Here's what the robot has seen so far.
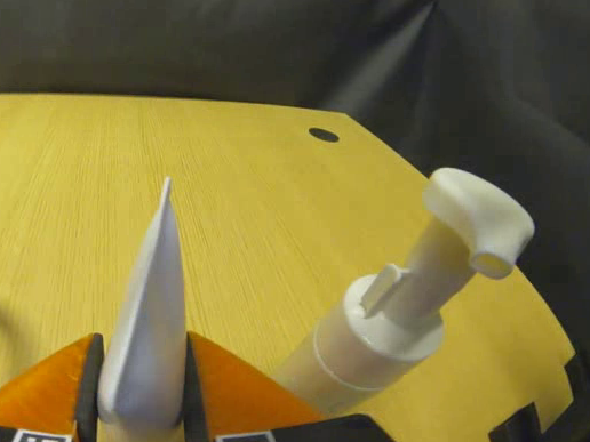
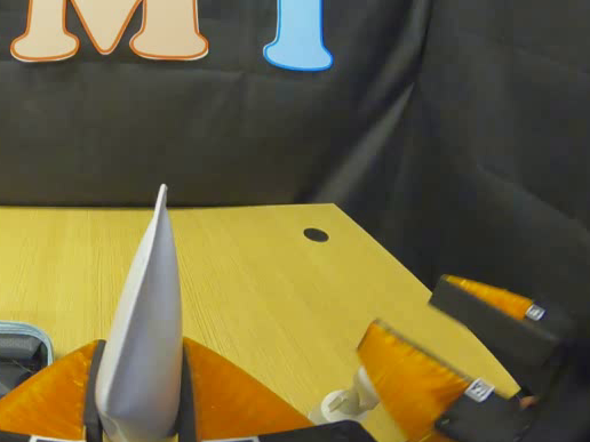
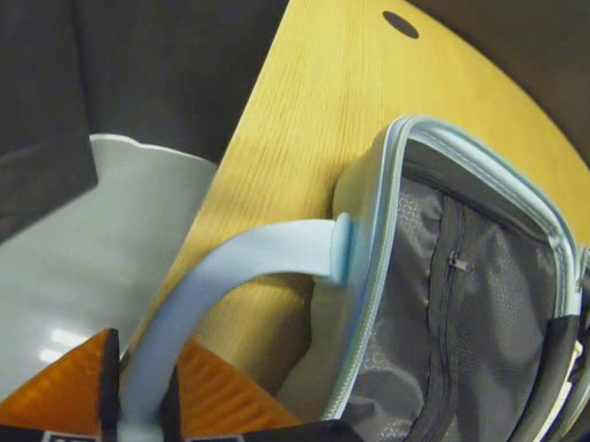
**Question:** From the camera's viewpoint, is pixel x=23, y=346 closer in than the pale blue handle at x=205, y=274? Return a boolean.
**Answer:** False

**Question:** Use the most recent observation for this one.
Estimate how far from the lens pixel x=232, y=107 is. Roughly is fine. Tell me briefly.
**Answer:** 70 centimetres, roughly.

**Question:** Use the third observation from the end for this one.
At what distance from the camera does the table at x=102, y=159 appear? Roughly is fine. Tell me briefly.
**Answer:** It's about 36 centimetres away.

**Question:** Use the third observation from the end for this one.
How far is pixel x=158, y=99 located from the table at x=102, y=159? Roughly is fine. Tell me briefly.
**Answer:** ~25 centimetres

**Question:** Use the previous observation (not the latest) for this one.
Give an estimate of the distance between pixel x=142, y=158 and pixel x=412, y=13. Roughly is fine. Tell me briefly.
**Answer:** Just about 74 centimetres.

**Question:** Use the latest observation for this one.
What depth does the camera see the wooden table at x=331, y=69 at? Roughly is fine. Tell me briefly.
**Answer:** 27 centimetres, roughly.

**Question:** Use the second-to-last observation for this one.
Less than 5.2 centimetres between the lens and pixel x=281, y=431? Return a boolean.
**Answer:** False

